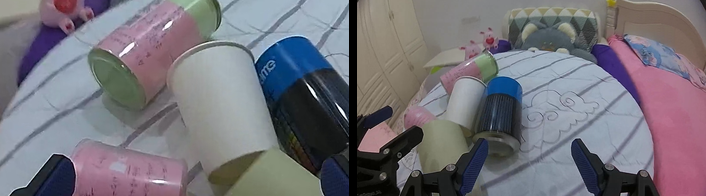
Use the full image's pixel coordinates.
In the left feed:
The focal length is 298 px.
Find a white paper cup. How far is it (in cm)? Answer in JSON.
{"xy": [224, 101], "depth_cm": 19.4}
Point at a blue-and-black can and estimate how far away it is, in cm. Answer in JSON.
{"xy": [314, 101], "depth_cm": 19.0}
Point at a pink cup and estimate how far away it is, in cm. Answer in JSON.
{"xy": [126, 195], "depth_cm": 14.5}
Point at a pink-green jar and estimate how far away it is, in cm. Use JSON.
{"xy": [154, 48], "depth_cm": 24.2}
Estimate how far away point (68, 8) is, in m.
0.613
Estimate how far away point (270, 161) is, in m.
0.140
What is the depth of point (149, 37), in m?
0.243
